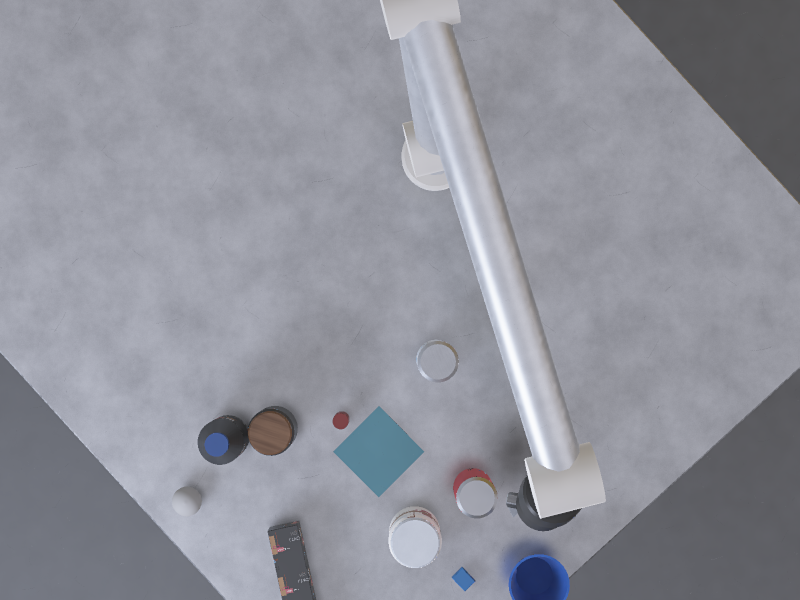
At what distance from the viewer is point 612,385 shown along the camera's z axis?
7.560 ft

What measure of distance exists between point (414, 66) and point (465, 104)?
66 mm

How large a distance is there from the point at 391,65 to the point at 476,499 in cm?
59.9

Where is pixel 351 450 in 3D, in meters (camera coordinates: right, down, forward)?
(-0.065, 0.203, 2.301)

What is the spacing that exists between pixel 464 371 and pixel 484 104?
36.3cm

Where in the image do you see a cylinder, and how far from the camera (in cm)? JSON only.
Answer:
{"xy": [341, 420], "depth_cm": 225.7}

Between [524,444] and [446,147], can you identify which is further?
[524,444]

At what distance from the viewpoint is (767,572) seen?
2.951 meters

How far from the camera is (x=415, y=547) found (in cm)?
217.9

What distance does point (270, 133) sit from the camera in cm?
230.8

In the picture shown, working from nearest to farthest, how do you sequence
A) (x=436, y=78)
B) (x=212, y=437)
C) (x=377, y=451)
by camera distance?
(x=436, y=78), (x=212, y=437), (x=377, y=451)

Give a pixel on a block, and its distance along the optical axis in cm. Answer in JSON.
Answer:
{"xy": [463, 579], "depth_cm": 228.8}

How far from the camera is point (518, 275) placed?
5.980 ft

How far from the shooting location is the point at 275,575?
90.61 inches

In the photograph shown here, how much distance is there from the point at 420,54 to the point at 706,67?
1.311 metres

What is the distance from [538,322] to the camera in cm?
184.3

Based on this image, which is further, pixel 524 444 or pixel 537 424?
pixel 524 444

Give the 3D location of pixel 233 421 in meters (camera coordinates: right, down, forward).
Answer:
(-0.218, 0.159, 2.228)

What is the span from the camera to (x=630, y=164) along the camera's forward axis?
2.307 meters
